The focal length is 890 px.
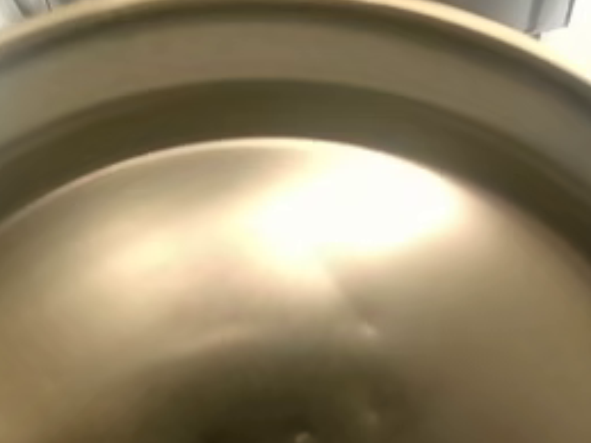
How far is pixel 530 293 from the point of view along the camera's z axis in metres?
0.14

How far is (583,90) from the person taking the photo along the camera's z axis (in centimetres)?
13.1

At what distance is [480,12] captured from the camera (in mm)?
2506

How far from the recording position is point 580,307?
13.6 centimetres

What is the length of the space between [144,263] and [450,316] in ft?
0.16

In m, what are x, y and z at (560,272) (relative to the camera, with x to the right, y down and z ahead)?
(0.041, 0.008, 0.136)

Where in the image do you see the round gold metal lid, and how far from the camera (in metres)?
(256, 329), 0.136 metres

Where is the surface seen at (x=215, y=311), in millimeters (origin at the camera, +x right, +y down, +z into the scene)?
(-12, 14, 137)

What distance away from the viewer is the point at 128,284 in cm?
13.8

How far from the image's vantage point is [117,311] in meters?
0.14

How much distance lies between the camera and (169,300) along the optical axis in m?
0.14

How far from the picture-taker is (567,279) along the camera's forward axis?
0.447 feet
